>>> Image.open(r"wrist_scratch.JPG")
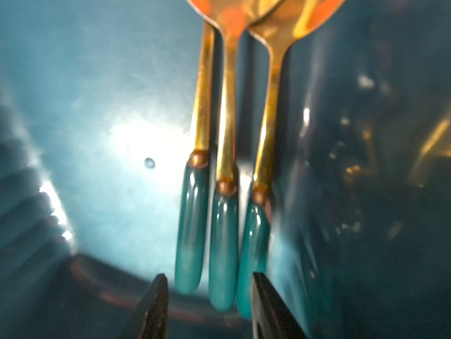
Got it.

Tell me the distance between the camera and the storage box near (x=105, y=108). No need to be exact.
92 mm
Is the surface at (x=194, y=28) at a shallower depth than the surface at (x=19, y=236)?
Yes
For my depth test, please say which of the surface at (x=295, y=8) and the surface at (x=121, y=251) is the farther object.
The surface at (x=121, y=251)
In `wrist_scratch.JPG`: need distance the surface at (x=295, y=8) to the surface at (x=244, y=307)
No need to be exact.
127 mm
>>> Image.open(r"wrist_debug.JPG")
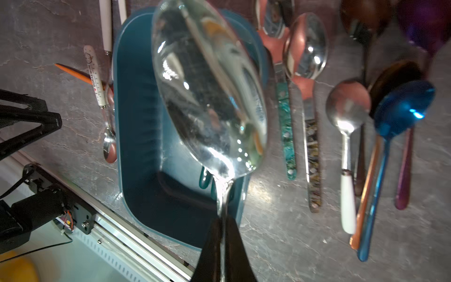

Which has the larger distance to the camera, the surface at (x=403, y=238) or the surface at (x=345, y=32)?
The surface at (x=403, y=238)
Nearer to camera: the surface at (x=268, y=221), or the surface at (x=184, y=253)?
The surface at (x=268, y=221)
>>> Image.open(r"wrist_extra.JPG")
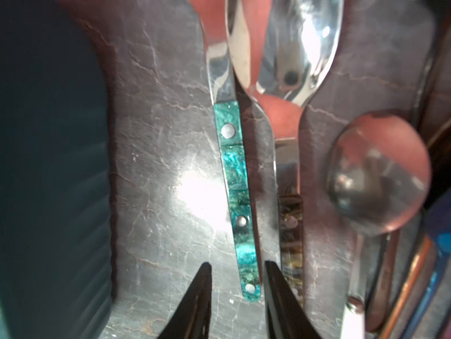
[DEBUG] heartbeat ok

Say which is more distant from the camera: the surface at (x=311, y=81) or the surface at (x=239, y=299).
The surface at (x=239, y=299)
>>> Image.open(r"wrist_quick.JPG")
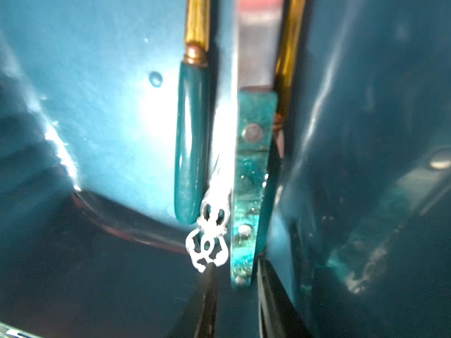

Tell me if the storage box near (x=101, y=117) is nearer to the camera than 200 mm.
Yes
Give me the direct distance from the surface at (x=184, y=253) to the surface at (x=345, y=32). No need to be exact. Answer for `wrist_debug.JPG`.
392 mm
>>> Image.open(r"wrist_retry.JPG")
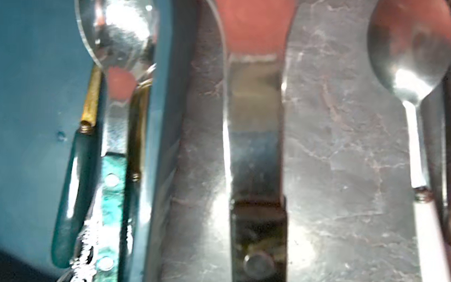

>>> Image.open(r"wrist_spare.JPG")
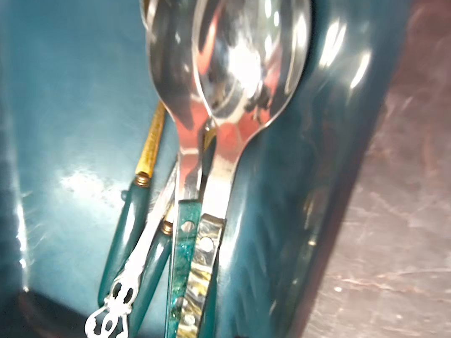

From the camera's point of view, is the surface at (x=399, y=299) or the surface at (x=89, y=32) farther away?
The surface at (x=399, y=299)
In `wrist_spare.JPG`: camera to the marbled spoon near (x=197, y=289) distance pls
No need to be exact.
141 mm
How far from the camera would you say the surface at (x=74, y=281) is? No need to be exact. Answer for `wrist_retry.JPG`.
228 mm
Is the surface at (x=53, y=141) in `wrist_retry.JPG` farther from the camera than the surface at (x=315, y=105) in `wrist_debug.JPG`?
Yes
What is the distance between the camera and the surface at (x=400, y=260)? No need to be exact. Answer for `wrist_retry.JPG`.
199 mm
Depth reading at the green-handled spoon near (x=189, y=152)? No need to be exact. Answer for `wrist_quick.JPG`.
81 mm
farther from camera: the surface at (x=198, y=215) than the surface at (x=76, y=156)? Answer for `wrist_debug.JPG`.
No
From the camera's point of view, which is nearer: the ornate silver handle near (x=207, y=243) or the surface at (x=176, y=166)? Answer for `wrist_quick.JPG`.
The surface at (x=176, y=166)
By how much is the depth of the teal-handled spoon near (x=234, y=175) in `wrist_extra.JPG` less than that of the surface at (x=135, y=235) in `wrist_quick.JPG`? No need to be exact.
41 mm
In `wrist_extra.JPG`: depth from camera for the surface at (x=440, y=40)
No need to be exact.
69 mm
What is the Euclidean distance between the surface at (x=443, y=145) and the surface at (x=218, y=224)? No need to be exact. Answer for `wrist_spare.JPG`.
108 mm
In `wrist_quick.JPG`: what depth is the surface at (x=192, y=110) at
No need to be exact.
71 mm
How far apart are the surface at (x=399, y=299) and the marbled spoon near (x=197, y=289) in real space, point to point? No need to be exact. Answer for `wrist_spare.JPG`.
115 mm
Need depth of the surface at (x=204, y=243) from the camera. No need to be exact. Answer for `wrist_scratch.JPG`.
109 mm
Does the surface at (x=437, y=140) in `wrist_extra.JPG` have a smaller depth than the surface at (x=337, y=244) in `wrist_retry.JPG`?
Yes
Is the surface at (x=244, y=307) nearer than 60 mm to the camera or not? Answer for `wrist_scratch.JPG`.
No
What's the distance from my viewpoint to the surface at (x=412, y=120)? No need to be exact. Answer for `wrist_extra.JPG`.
78 mm
